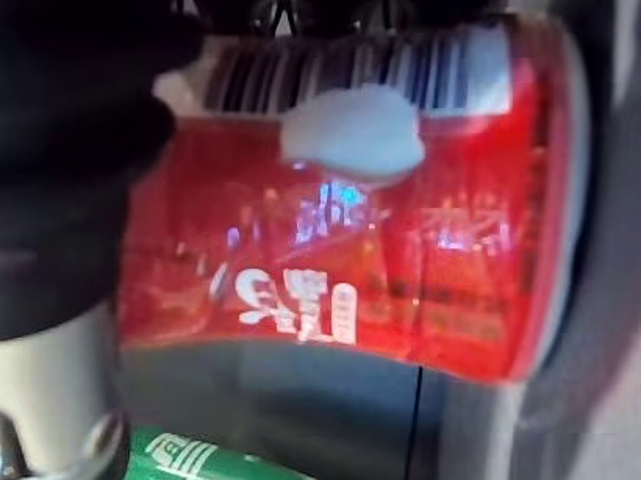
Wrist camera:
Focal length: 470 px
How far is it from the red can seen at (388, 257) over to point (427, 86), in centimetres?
2.7 centimetres
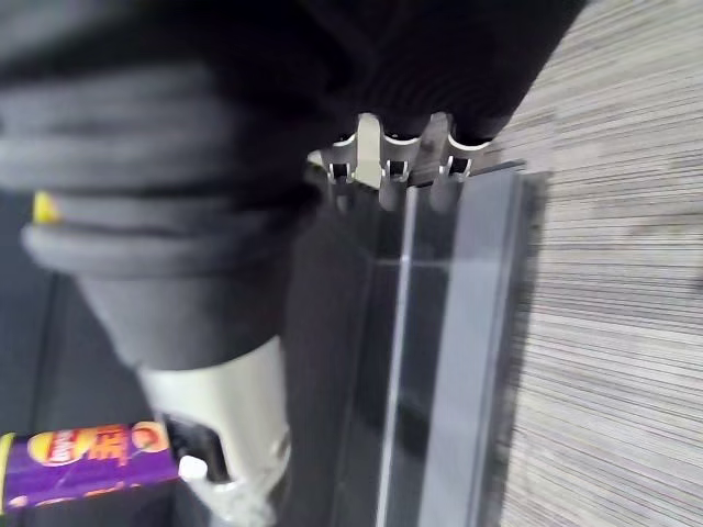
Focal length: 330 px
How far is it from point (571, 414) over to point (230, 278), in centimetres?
66.9 centimetres
